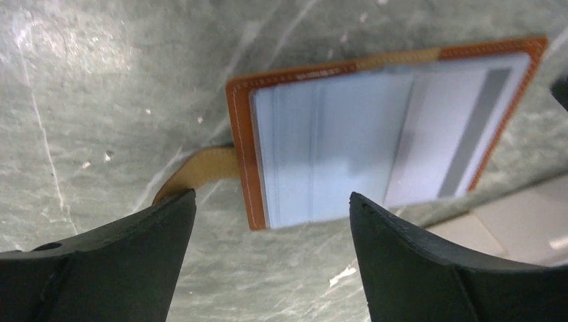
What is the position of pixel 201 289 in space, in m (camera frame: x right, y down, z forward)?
(-0.067, 0.104, 0.237)

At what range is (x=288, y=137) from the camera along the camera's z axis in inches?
5.84

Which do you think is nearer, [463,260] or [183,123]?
[463,260]

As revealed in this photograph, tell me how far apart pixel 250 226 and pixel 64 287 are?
13.5 centimetres

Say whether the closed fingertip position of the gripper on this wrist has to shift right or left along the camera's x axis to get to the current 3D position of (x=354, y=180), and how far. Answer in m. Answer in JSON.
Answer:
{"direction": "right", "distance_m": 0.050}

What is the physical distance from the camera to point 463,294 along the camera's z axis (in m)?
0.056

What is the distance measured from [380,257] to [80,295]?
89 millimetres

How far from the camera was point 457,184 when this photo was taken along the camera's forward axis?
0.636 feet

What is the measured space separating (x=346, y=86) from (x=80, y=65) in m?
0.112

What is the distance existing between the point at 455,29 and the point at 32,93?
18.5cm

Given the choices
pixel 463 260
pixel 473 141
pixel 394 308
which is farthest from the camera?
pixel 473 141

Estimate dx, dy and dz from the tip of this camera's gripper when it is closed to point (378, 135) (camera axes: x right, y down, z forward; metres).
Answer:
(0.057, -0.032, 0.007)

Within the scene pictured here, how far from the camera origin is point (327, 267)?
249 millimetres

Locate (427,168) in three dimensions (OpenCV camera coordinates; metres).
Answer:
(0.090, 0.004, 0.179)

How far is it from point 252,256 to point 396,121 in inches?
5.58

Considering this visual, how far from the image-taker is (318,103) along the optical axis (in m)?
0.139

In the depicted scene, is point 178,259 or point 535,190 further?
point 535,190

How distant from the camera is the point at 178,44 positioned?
0.378 feet

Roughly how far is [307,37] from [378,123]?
5.9cm

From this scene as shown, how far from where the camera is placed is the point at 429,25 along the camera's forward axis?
0.421 feet

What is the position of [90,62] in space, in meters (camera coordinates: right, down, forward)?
(-0.077, -0.040, 0.113)

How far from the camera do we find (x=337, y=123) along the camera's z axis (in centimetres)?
14.8

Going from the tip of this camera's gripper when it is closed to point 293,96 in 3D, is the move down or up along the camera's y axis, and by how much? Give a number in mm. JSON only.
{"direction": "up", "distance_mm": 48}

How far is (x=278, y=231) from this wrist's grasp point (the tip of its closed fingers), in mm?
64

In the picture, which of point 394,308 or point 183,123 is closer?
point 394,308

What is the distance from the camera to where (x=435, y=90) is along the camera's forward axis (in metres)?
0.144

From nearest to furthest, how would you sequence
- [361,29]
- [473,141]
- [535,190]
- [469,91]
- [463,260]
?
1. [463,260]
2. [361,29]
3. [469,91]
4. [473,141]
5. [535,190]
